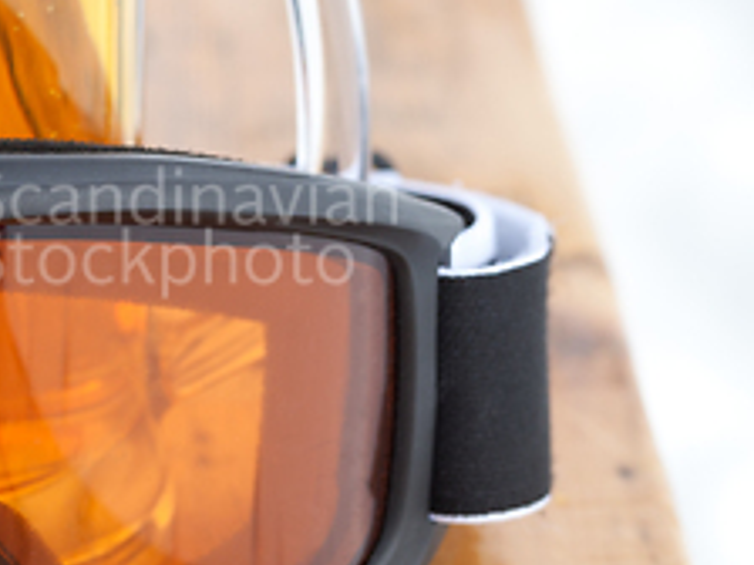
range to the black elastic strap seen at x=493, y=361: 20.2 inches.
